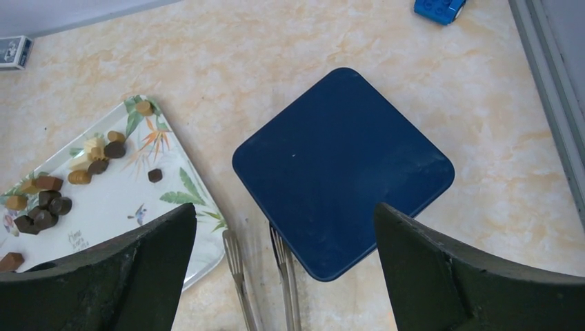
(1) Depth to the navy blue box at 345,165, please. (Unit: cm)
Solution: 32.0 cm.
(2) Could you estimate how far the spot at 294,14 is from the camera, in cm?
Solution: 46.7 cm.
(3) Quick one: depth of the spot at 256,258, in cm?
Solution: 38.1 cm.
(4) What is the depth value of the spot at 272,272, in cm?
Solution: 37.2 cm.
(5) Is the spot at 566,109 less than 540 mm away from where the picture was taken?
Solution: Yes.
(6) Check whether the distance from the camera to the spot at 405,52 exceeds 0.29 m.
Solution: Yes.
